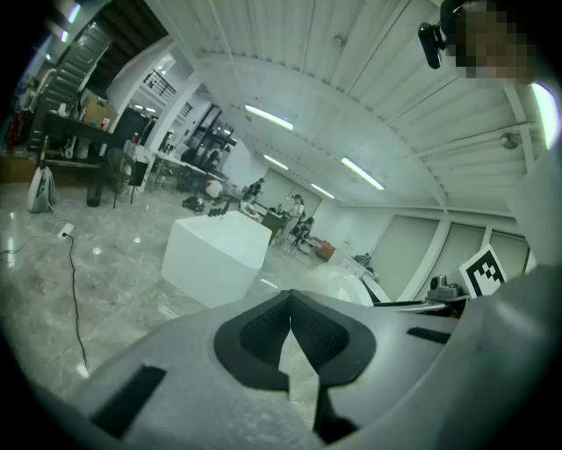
**From the camera's point of view, which is nearer: the spot at pixel (372, 214) or the spot at pixel (224, 251)?**
The spot at pixel (224, 251).

**Is the spot at pixel (226, 225) at less than 0.9 metres from the camera? Write 1 for yes and 0 for no.**
0

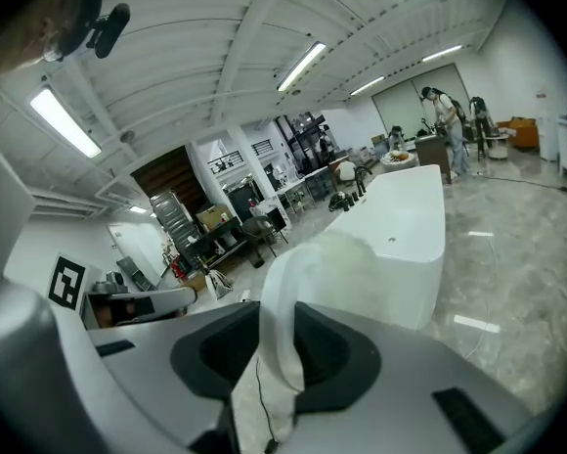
**From the camera's point of view, which is nearer: the spot at pixel (264, 191) or the spot at pixel (381, 179)?**
The spot at pixel (381, 179).

**Is the spot at pixel (242, 250) at less than 2 metres from the camera? Write 1 for yes and 0 for no.**
0

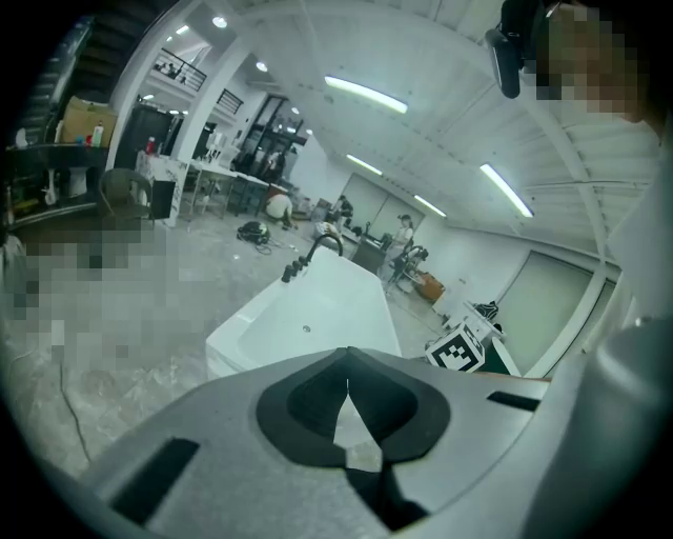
**From the camera's point of view, which is nearer: the spot at pixel (330, 293) or the spot at pixel (324, 322)?**
The spot at pixel (324, 322).

**Is the spot at pixel (276, 296) at less than 0.32 metres from the camera? Write 1 for yes and 0 for no.**
0

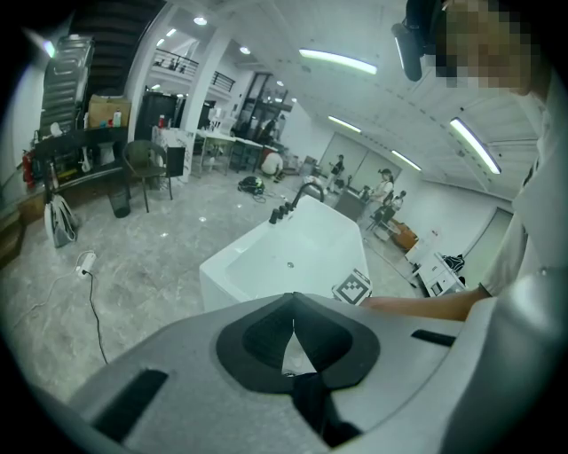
**From the camera's point of view, which is nearer: the spot at pixel (393, 229) or the spot at pixel (193, 169)?**
The spot at pixel (193, 169).

**Is the spot at pixel (341, 288) at less than 0.45 metres from the camera? Write 1 for yes and 0 for no.**
1

